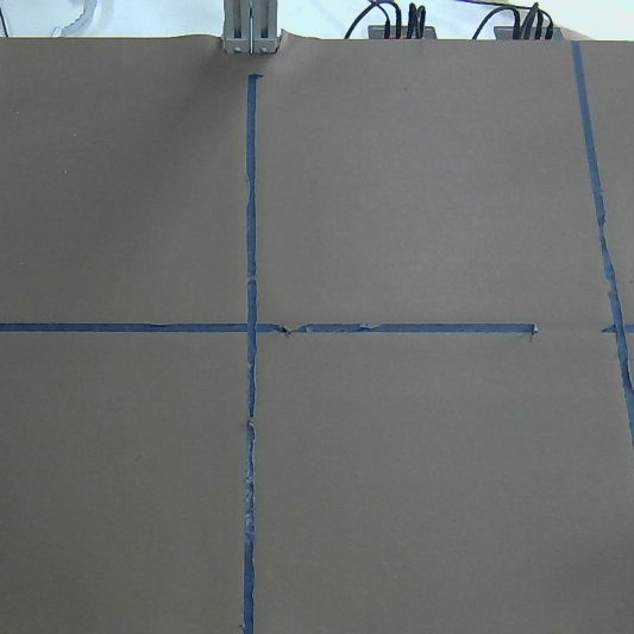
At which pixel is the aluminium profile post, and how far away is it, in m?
(249, 27), 0.992 m
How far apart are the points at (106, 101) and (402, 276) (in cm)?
42.4
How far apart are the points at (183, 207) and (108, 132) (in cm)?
14.3
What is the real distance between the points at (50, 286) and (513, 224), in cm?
52.8
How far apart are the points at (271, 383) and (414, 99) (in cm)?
42.4
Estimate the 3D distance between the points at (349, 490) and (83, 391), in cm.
29.6
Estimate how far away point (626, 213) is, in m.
0.95
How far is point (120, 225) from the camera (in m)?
0.94
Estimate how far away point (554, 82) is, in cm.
102.1
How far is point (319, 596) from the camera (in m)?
0.80
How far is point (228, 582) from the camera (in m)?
0.80
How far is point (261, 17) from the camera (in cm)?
98.7
